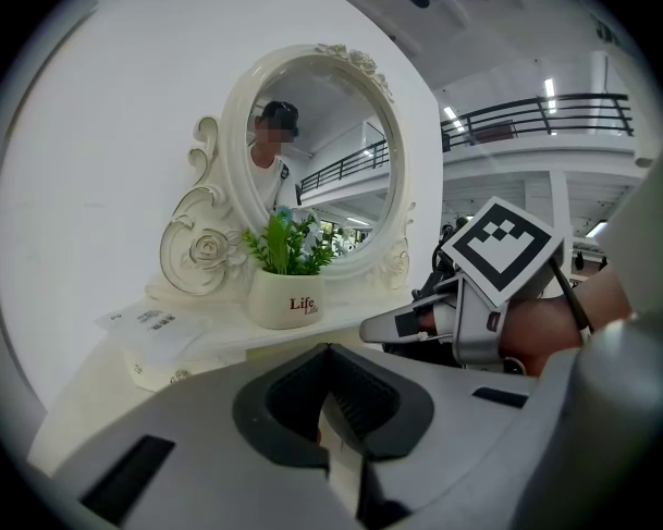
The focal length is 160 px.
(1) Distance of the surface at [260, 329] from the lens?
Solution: 21.0 centimetres
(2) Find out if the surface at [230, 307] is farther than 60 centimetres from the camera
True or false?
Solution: false
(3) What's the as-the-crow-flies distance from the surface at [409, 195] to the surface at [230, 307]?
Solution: 59.8 centimetres
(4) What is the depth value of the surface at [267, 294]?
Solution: 21.5 centimetres
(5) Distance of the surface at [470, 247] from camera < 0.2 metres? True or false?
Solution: true
